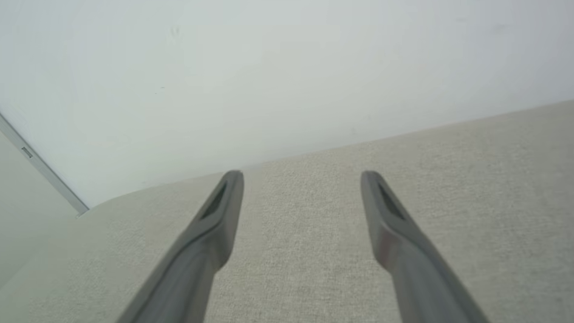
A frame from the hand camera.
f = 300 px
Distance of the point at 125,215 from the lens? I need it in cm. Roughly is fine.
56
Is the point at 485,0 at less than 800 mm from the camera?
yes
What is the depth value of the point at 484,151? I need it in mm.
316
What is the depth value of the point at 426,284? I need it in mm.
64
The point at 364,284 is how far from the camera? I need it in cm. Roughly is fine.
24
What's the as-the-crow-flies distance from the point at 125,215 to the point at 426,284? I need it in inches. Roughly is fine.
23
